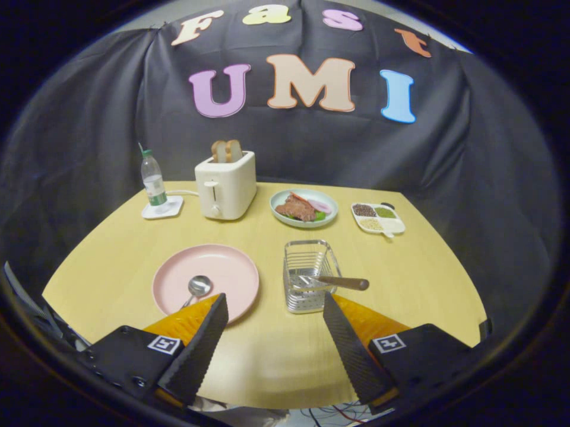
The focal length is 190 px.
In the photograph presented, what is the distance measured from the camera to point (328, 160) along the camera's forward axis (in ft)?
2.574

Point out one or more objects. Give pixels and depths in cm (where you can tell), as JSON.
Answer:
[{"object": "wire cutlery holder", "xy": [306, 269]}, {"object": "fork", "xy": [332, 281], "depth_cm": 22.0}, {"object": "pink plate", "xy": [228, 270], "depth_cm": 36.2}, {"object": "metal spoon", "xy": [198, 288], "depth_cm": 30.4}, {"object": "water bottle", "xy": [153, 182]}, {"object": "cream toaster", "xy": [226, 184], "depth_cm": 46.0}]

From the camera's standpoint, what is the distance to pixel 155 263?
36.4cm

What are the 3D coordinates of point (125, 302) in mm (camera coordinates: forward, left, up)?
(245, 319, -200)

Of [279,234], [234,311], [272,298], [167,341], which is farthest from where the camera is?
[279,234]

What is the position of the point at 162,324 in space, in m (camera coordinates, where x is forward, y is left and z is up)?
(0.079, 0.072, -0.075)

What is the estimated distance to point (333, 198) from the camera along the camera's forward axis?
684 millimetres

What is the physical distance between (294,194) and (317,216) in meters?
0.132

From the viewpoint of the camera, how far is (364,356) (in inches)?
2.28

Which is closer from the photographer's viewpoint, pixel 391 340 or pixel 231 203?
pixel 391 340

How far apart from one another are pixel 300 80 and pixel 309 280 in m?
0.793

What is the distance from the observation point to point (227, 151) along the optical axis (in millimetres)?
500

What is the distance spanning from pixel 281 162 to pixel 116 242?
720 millimetres

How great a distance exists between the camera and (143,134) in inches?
28.63

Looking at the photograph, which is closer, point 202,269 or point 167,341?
point 167,341

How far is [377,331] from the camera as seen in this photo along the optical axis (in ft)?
0.259

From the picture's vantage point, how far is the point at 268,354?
209mm

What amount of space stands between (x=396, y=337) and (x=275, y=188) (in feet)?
2.315
